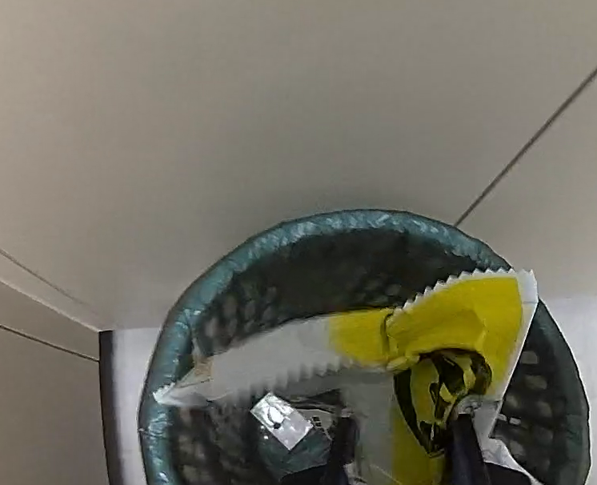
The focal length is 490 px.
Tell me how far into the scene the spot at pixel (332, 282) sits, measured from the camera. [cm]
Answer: 37.5 cm
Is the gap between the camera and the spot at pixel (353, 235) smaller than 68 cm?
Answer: yes
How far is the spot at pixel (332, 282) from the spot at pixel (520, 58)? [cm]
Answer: 22.6 cm
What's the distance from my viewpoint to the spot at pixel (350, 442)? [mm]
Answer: 98 mm
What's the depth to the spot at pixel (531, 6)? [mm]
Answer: 162 mm
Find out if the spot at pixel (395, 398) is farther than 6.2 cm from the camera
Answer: yes
